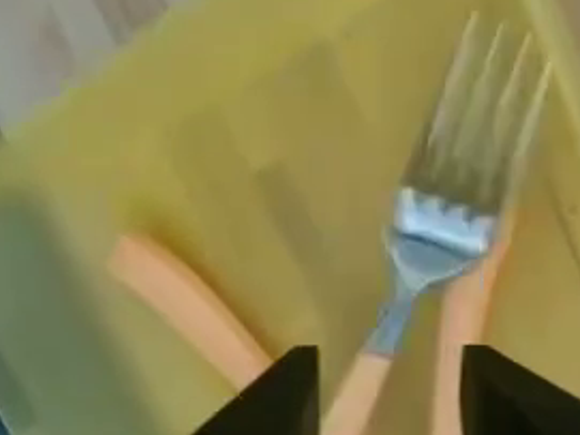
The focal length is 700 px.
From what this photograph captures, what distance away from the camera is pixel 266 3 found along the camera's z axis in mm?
200

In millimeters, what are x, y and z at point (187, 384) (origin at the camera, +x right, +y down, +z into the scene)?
(-37, 61, 255)

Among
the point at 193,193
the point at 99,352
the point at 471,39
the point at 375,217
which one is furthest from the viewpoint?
the point at 99,352

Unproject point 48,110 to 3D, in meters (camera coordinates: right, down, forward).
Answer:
(-0.085, -0.037, 0.256)

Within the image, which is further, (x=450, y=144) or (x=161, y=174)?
(x=161, y=174)

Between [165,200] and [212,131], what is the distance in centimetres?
3.2

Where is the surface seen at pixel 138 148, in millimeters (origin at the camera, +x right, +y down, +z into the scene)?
(-50, -22, 238)

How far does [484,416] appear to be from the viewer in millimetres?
91

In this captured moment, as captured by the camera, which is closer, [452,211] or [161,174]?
[452,211]

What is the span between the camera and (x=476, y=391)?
94 mm

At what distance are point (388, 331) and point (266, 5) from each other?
0.328 feet

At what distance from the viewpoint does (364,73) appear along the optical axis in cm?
19.1

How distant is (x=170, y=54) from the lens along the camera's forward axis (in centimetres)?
22.2

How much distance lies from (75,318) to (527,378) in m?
0.212

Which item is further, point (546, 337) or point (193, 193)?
point (193, 193)

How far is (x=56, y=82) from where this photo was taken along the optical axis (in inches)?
9.84

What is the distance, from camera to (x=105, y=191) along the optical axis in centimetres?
25.1

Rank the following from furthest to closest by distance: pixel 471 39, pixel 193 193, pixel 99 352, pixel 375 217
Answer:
pixel 99 352 > pixel 193 193 > pixel 375 217 > pixel 471 39

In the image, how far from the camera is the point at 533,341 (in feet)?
0.609

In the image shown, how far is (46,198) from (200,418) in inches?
3.92

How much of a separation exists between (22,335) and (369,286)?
0.123m

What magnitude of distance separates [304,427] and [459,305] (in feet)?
0.390

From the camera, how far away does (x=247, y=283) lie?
0.229 metres
